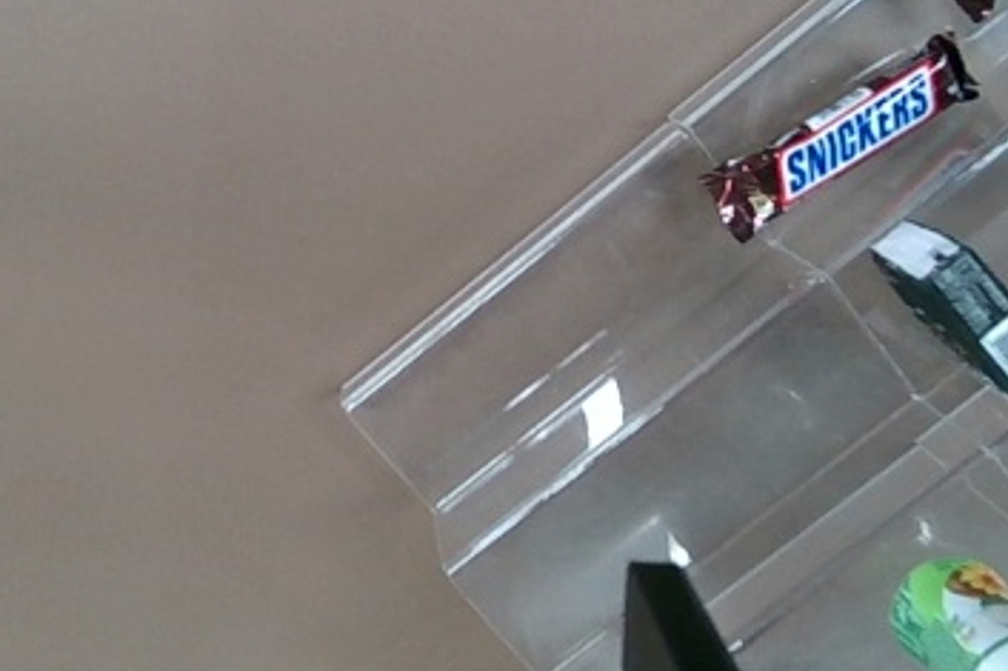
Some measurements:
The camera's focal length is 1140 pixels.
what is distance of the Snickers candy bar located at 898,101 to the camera 52.7 centimeters
